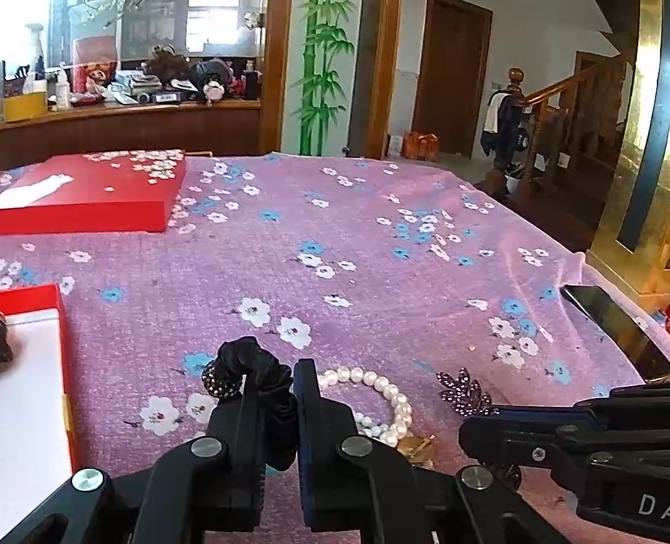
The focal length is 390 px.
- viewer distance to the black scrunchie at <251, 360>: 0.11 m.
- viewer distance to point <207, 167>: 0.59 m.
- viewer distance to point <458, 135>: 4.49 m.
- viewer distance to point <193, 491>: 0.06 m.
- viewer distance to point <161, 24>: 0.72 m.
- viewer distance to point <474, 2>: 3.68 m.
